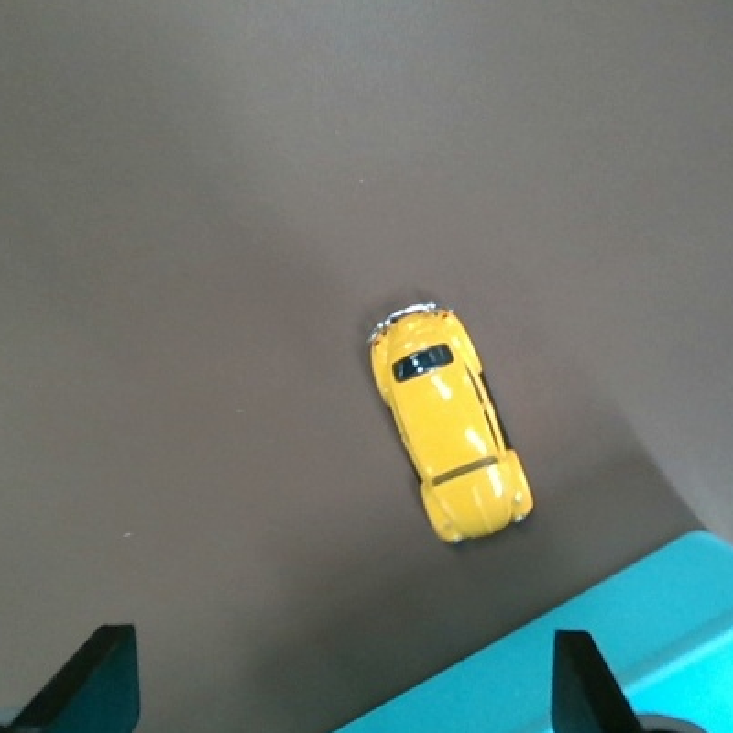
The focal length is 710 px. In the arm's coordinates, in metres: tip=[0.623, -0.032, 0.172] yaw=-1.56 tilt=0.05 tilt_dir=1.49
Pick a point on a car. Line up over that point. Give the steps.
Car: pixel (427, 371)
Going straight down, the gripper lands at: (391, 471)
Error right in the image ≈ 0.019 m
Error up in the image ≈ 0.051 m
Image right, in the arm's axes = (cos(yaw), sin(yaw)) = (cos(-1.56), sin(-1.56)) = (0.011, -1.000)
Image up, in the arm's axes = (-sin(yaw), cos(yaw)) = (1.000, 0.011)
Move = error right · image right + error up · image up = 0.019 · (0.011, -1.000) + 0.051 · (1.000, 0.011) = (0.051, -0.018) m
Target = tip + move = (0.623, -0.032) + (0.051, -0.018) = (0.674, -0.050) m
Length of the move = √(0.051² + (-0.018)²) = 0.054 m
Lined up to begin with (within 0.02 m)? 0.054 ≥ 0.02, so no
